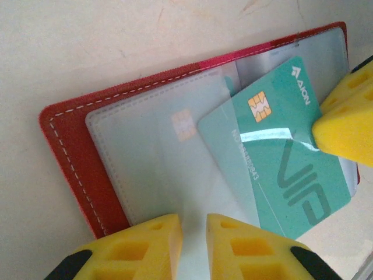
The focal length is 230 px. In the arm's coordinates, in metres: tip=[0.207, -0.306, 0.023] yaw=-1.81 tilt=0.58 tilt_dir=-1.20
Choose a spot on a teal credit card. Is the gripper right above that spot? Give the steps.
Teal credit card: at (279, 164)
Going straight down, the gripper lands at: (187, 221)
Error right in the picture ≈ 0.043 m
Error up in the picture ≈ 0.021 m
Picture right, in the arm's axes = (cos(yaw), sin(yaw)) = (cos(-1.81), sin(-1.81)) = (-0.237, -0.972)
Picture up, in the arm's axes = (-sin(yaw), cos(yaw)) = (0.972, -0.237)
Move = error right × picture right + error up × picture up = 0.043 × (-0.237, -0.972) + 0.021 × (0.972, -0.237) = (0.010, -0.047) m
Target = tip + move = (0.207, -0.306) + (0.010, -0.047) = (0.217, -0.353) m
Distance to move = √(0.010² + (-0.047)²) = 0.048 m
Lined up (within 0.02 m)? 0.048 ≥ 0.02, so no
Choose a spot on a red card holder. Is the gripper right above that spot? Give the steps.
Red card holder: at (67, 151)
Going straight down, the gripper lands at: (187, 221)
Error right in the picture ≈ -0.043 m
Error up in the picture ≈ 0.034 m
Picture right, in the arm's axes = (cos(yaw), sin(yaw)) = (cos(-1.81), sin(-1.81)) = (-0.237, -0.972)
Picture up, in the arm's axes = (-sin(yaw), cos(yaw)) = (0.972, -0.237)
Move = error right × picture right + error up × picture up = -0.043 × (-0.237, -0.972) + 0.034 × (0.972, -0.237) = (0.043, 0.034) m
Target = tip + move = (0.207, -0.306) + (0.043, 0.034) = (0.250, -0.272) m
Distance to move = √(0.043² + 0.034²) = 0.055 m
Lined up (within 0.02 m)? 0.055 ≥ 0.02, so no
